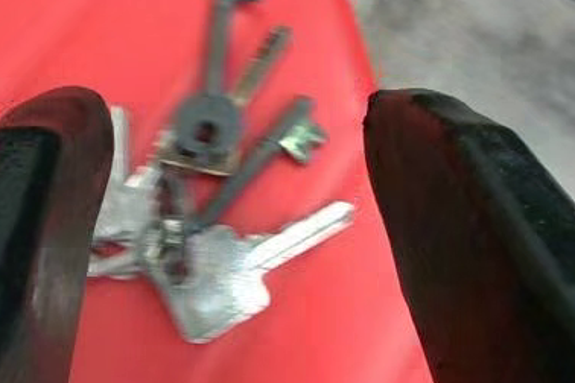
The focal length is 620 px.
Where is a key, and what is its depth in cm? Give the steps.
Pixel: (219, 294)
Edges: (167, 306), (350, 204)
Size in the image = √((350 - 167)² + (306 - 204)²) = 210 px
Physical size ≈ 5.1 cm
Distance from the camera = focal length · physical size / size in the image = 620 · 5.1 / 210 = 15.1 cm
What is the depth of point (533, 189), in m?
0.063
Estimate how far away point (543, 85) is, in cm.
65.2
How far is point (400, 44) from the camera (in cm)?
68.1
